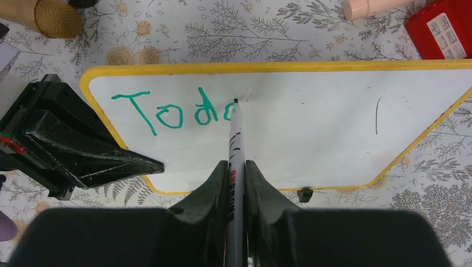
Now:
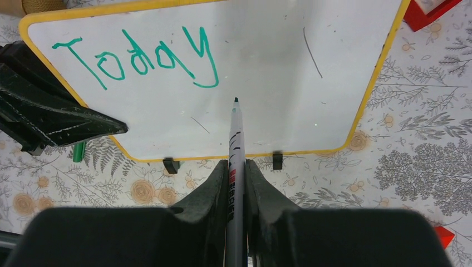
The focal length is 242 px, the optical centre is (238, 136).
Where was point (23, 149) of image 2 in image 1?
[50, 194]
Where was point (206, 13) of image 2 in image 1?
[295, 82]
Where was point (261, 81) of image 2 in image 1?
[318, 136]
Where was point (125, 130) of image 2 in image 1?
[162, 171]
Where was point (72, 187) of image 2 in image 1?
hidden
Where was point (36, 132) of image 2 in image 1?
[68, 177]
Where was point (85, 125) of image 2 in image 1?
[121, 167]
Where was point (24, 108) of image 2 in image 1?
[61, 151]
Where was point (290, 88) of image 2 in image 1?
[342, 143]
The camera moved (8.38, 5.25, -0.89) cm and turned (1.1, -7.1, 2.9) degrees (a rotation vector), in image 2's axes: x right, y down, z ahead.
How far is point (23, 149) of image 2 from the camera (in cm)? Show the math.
Match in image 1: (50, 194)
Lens distortion: small
Corrected for the turn = (50, 194) rotated by (-1.1, 7.1, -2.9) degrees = (96, 202)
Parallax in x = 96 - 23 = 73 px
Pixels from centre = 96 - 238 = -142 px
Depth = (focal length × move right - pixels from centre × move ahead) / parallax = (242 × 8.38 - (-142) × (-0.89)) / 73 = (2027.96 - 126.38) / 73 = 1901.58 / 73 = 26.0 cm
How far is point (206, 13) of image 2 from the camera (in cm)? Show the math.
Match in image 1: (295, 82)
Lens distortion: small
Corrected for the turn = (295, 82) rotated by (-1.1, 7.1, -2.9) degrees = (325, 81)
Parallax in x = 325 - 206 = 119 px
Pixels from centre = 325 - 238 = 87 px
Depth = (focal length × move right - pixels from centre × move ahead) / parallax = (242 × 8.38 - 87 × (-0.89)) / 119 = (2027.96 - (-77.43)) / 119 = 2105.39 / 119 = 17.7 cm
